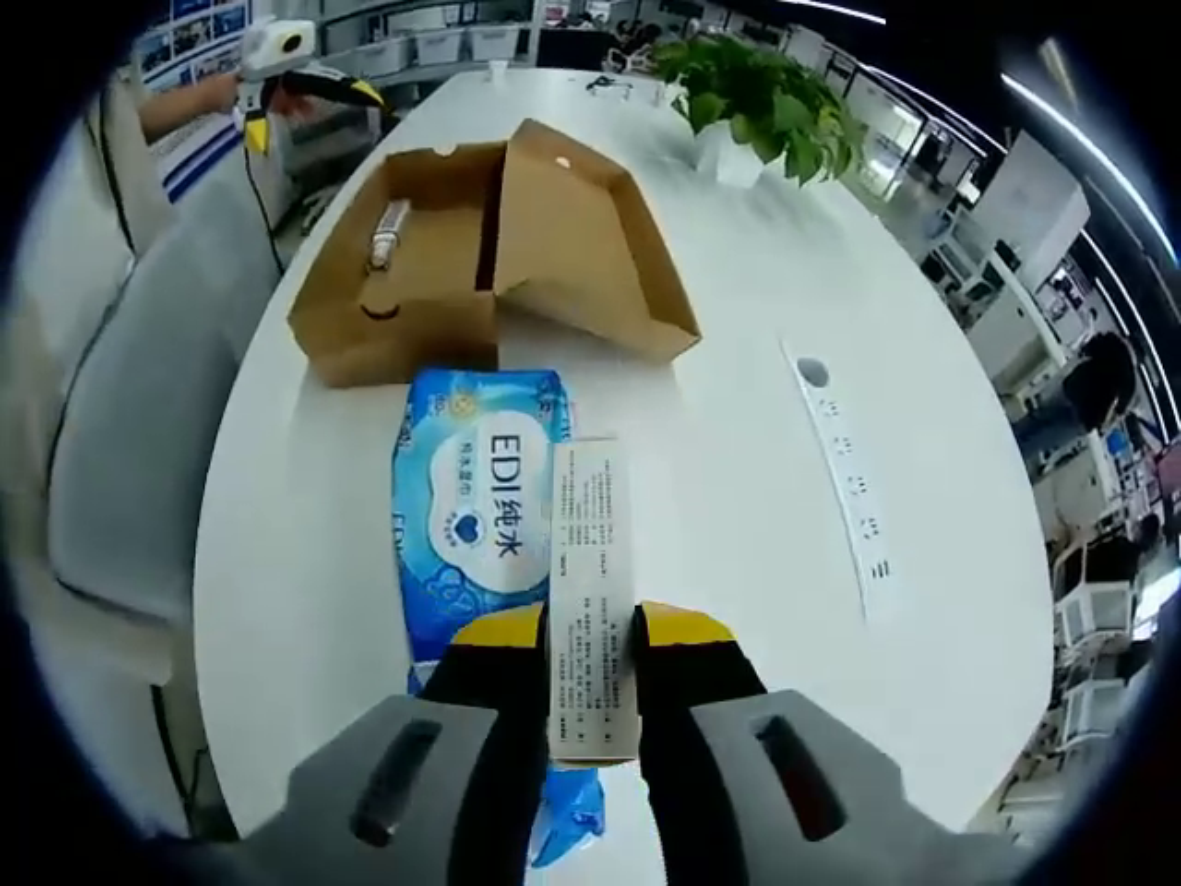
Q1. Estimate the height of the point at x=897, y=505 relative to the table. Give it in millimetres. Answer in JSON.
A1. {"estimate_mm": 0}

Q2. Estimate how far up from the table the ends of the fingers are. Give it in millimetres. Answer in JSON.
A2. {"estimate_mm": 116}

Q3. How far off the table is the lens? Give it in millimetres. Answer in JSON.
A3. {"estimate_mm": 252}

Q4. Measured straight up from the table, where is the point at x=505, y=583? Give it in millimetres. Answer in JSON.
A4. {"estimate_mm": 33}

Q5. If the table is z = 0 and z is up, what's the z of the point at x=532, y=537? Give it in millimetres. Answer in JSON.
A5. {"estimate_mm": 35}

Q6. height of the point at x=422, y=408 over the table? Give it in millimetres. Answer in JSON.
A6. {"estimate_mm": 42}

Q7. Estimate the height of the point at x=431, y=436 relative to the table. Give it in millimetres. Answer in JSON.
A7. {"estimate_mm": 37}

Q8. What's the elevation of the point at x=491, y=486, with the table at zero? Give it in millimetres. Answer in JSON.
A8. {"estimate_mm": 37}

